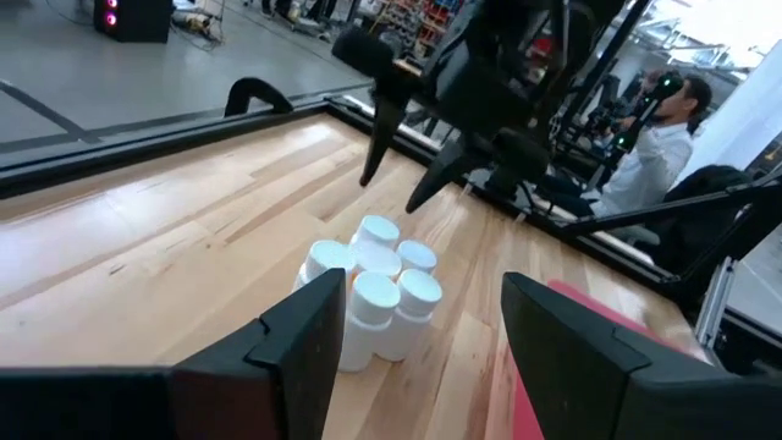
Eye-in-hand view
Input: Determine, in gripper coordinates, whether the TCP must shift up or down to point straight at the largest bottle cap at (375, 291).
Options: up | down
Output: down
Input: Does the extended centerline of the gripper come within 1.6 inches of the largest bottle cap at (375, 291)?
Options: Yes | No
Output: No
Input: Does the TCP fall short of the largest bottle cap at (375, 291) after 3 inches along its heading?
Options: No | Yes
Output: Yes
